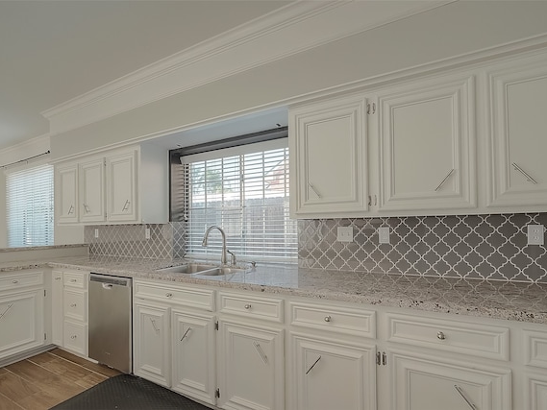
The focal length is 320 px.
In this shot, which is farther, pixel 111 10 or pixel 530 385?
pixel 111 10

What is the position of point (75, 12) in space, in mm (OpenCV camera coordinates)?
(-1292, -1263, 2128)

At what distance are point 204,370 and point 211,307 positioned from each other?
0.46m

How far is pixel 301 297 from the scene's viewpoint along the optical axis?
182 cm

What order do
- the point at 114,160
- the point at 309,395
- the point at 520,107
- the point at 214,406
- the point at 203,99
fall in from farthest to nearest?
the point at 114,160
the point at 203,99
the point at 214,406
the point at 309,395
the point at 520,107

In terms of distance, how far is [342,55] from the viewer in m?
1.99

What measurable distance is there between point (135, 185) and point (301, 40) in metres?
2.11

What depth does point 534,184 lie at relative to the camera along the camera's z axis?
4.87ft

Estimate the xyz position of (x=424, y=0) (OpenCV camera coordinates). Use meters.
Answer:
(0.83, -1.12, 1.73)

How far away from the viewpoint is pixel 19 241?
595 cm

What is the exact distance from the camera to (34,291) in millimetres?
3330

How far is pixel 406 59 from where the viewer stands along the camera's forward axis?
178cm

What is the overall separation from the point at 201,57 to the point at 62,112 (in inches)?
92.8

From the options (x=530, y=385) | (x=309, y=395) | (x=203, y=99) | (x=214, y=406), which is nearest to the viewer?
(x=530, y=385)

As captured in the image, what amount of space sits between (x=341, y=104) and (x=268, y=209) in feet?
4.14

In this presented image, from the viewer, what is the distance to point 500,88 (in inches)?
61.4

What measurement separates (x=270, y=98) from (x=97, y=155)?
2.30m

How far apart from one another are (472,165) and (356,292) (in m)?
0.89

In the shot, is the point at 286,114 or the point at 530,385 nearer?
the point at 530,385

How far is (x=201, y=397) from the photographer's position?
7.38 feet

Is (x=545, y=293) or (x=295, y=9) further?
(x=295, y=9)

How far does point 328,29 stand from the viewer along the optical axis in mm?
2039

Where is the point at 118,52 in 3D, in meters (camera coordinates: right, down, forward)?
(-1.25, -1.24, 2.63)
